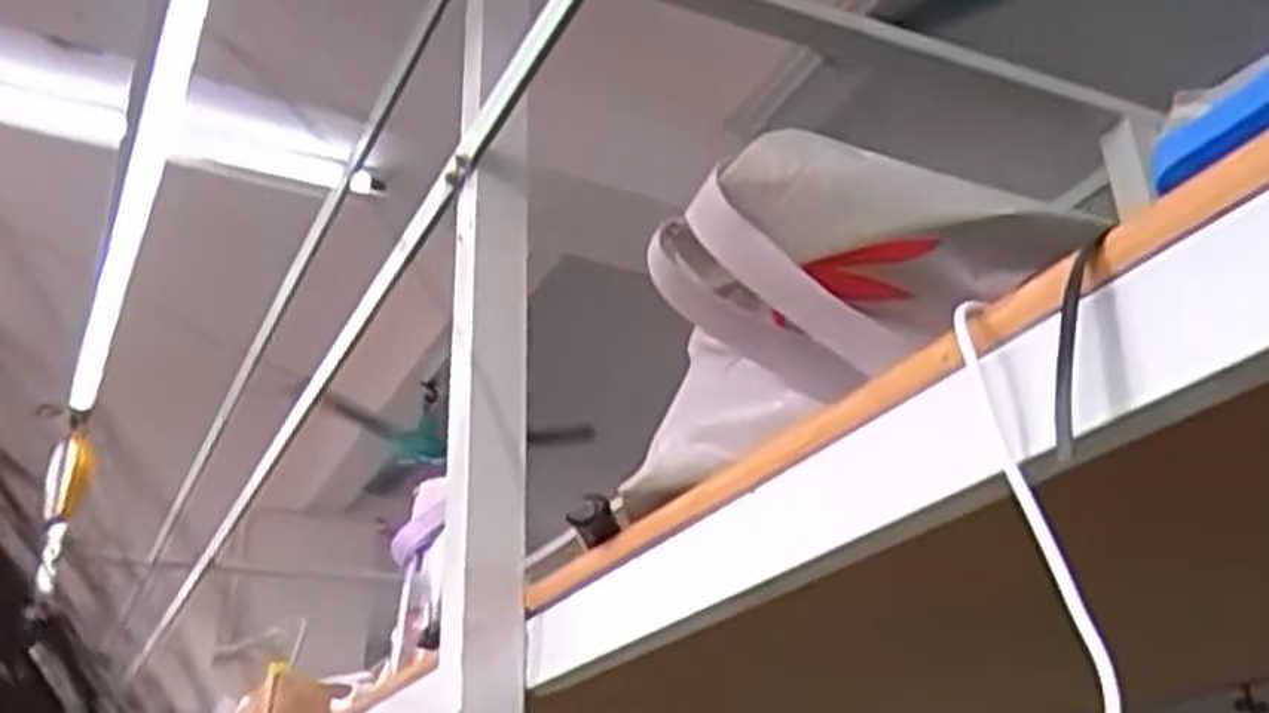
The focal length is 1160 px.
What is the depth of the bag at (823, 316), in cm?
54.2
